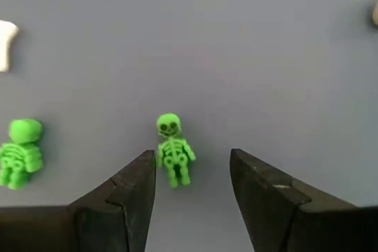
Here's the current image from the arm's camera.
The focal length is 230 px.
So is the white bone at column 1, row 34 left of the fingers, or right of them?
Answer:
left
What is the remaining forward travel for the fingers to reach the white bone at column 1, row 34? (Unit: inches) Just the number.
Answer:
1.0
